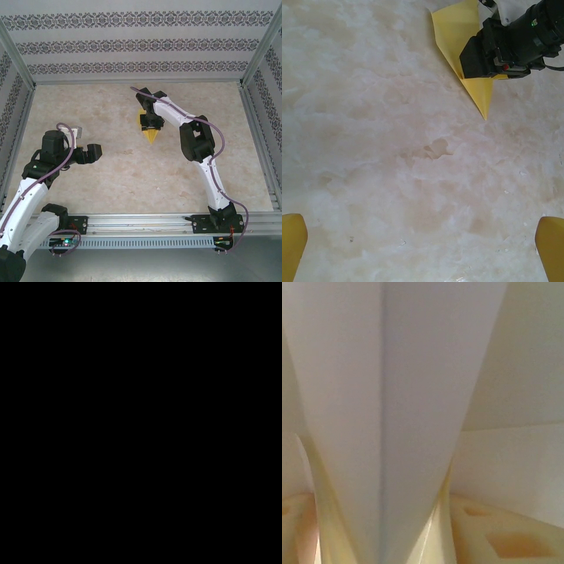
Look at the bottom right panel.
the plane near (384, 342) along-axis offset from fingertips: 0.6cm
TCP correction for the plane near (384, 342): right: 0.1cm, up: 4.6cm
